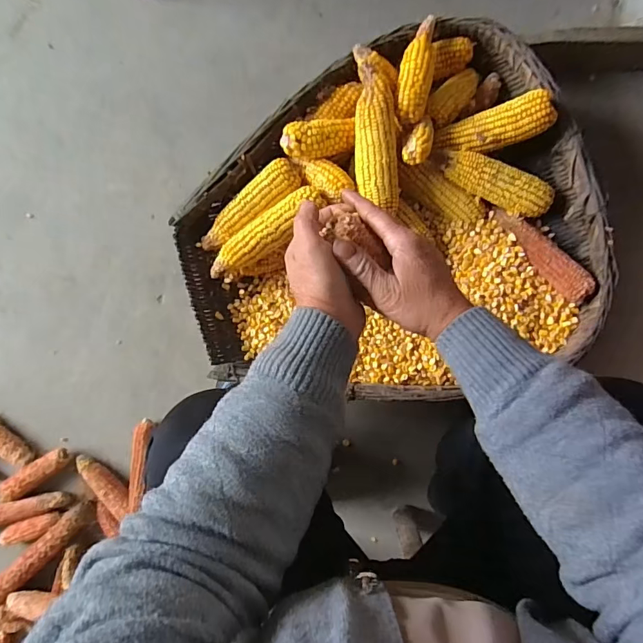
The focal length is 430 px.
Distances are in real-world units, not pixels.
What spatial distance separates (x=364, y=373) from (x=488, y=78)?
47.7 centimetres

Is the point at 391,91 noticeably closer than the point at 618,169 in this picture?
Yes

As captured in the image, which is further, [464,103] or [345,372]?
[464,103]

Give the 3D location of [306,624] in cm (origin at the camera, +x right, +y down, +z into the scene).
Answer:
(-0.8, 16.0, 22.6)

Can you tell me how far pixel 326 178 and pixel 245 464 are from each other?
46.1 cm

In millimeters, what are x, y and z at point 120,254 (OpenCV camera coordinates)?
(-355, -118, 761)

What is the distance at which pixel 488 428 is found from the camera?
0.985 feet

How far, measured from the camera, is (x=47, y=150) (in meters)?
0.779

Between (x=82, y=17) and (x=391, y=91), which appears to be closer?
(x=391, y=91)

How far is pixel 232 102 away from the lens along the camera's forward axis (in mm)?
788

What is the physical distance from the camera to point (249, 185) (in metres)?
0.648

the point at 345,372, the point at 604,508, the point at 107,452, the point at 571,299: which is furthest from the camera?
the point at 107,452

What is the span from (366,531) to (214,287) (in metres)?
0.466

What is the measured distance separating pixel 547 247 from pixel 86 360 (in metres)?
0.765

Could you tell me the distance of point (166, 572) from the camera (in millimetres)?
231

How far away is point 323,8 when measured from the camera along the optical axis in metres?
0.762

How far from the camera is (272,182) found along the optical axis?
2.083ft

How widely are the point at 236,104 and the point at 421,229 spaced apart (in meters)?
0.421

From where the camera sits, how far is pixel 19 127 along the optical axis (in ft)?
2.591

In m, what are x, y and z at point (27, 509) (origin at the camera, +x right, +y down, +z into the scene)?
(-0.487, 0.311, 0.707)

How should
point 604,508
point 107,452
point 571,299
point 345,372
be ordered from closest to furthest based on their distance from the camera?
point 604,508 < point 345,372 < point 571,299 < point 107,452

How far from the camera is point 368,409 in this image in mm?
723

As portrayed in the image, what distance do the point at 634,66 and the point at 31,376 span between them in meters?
1.135
